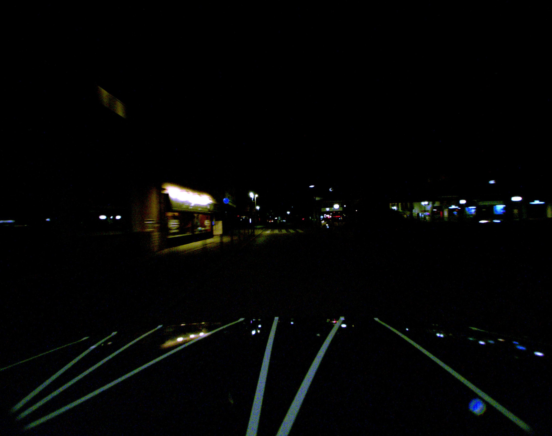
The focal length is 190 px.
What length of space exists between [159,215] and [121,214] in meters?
1.70

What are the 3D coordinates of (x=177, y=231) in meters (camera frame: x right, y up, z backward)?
(-6.93, -0.82, -13.46)

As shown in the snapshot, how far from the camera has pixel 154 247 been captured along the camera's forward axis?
9553 millimetres

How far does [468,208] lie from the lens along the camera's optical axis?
38.4 metres

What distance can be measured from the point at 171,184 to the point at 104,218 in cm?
403

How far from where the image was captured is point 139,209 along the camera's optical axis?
870cm

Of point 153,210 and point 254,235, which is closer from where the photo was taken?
point 153,210

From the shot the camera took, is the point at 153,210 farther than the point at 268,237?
No

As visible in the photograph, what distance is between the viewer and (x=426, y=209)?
44454mm

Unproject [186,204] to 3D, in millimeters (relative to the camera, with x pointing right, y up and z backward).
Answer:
(-5697, 1011, -12211)

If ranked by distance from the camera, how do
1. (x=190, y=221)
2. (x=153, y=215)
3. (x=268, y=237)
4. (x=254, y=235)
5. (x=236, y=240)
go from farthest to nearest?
(x=254, y=235), (x=268, y=237), (x=236, y=240), (x=190, y=221), (x=153, y=215)

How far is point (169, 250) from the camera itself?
10737 mm

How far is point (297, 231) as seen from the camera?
25255 mm

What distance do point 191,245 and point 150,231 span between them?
3.61 meters

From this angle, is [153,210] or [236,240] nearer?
[153,210]

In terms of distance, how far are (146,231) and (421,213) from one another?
202 ft

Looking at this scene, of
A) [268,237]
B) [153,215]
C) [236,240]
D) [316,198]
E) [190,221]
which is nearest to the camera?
[153,215]

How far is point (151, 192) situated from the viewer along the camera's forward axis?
373 inches

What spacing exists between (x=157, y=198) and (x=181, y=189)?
2.43 metres

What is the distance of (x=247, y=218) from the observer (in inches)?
2322

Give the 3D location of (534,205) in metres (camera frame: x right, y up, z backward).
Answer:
(45.07, 2.54, -33.98)

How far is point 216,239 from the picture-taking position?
16.4 meters

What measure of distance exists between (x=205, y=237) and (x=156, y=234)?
5758mm
